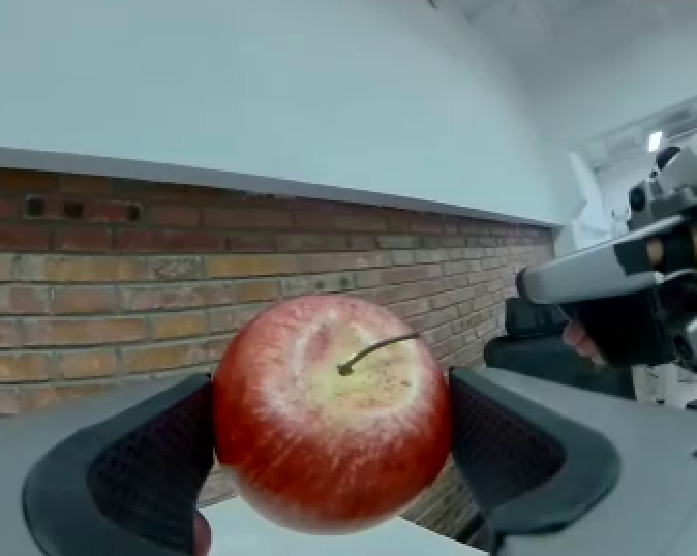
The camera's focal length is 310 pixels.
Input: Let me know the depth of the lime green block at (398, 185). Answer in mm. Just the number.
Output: Lime green block not found.
